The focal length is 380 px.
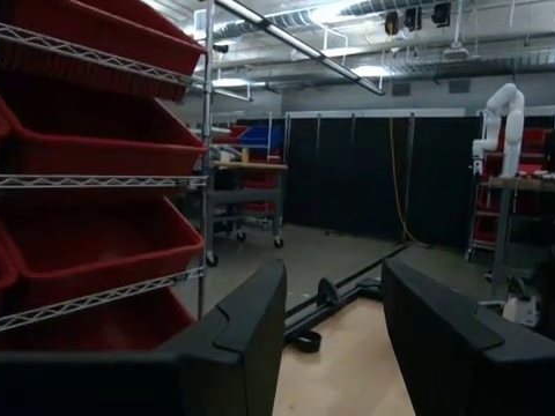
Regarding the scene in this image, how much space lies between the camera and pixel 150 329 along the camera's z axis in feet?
4.52

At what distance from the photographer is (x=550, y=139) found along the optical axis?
2.80 metres

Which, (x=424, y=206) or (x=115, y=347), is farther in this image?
(x=424, y=206)

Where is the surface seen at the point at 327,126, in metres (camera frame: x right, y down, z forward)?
(0.671, -1.076, 4.929)

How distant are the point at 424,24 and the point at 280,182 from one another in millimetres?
2462

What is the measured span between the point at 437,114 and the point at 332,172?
1.46 metres

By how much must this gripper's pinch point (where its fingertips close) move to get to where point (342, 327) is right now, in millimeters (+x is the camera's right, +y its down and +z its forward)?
(97, 190, 540)

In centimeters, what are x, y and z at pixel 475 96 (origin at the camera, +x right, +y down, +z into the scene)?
(242.3, -136.4, 440.0)

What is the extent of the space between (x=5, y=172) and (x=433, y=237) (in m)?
4.16

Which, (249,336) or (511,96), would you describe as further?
(511,96)

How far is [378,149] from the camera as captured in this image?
4.58 meters

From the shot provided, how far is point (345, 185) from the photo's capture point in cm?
481.5

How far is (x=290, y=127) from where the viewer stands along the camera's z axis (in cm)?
521.2

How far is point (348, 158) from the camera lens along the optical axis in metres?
4.79

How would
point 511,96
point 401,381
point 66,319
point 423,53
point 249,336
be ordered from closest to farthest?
point 249,336, point 401,381, point 66,319, point 511,96, point 423,53

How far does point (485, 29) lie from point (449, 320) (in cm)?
498.1

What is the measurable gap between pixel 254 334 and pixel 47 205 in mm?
1293

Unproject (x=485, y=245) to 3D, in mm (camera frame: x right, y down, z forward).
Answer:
(2125, 385, 3673)

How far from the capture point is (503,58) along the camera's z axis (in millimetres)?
4186

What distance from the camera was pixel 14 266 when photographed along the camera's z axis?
2.978 ft

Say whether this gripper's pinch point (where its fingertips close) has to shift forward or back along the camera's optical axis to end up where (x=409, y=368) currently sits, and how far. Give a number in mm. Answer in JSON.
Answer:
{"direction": "back", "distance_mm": 23}

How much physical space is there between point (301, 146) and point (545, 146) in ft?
9.72

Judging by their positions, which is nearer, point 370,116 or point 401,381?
point 401,381

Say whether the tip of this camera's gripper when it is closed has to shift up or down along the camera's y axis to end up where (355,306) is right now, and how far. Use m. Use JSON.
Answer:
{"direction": "down", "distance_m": 0.180}

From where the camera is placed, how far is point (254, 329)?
0.219 ft

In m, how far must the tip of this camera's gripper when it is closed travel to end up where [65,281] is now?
1.03

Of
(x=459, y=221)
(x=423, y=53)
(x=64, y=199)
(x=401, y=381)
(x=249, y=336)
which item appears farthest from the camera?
(x=423, y=53)
